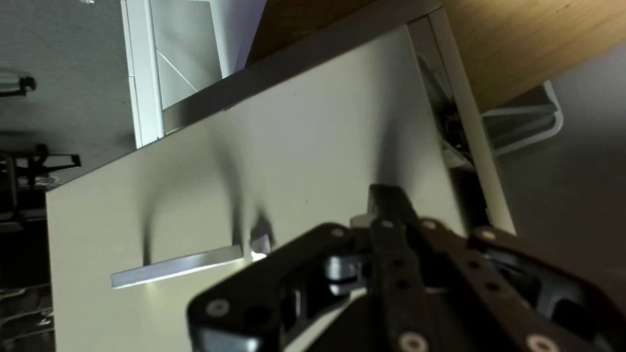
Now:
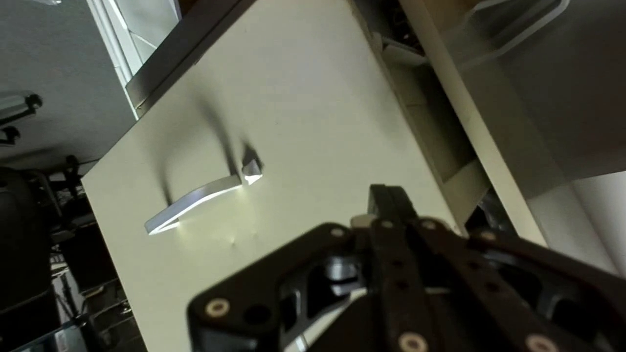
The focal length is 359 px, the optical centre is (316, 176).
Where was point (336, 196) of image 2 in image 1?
hidden
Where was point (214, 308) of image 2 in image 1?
on the gripper
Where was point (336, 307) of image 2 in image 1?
on the gripper
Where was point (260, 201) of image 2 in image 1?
hidden
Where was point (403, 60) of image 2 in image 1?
[456, 168]
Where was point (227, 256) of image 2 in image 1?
hidden
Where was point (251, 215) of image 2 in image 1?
hidden
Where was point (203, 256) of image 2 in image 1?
hidden
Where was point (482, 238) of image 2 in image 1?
on the gripper
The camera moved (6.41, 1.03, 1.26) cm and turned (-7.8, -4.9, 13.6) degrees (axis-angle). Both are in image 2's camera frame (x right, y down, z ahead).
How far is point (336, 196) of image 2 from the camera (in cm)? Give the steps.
Same point in image 1: hidden, so can't triangulate
Depth by eye ≈ 22.3 cm
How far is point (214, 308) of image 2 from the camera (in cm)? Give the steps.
Same point in image 1: it moves with the camera, so can't triangulate
Depth by eye ≈ 8.8 cm
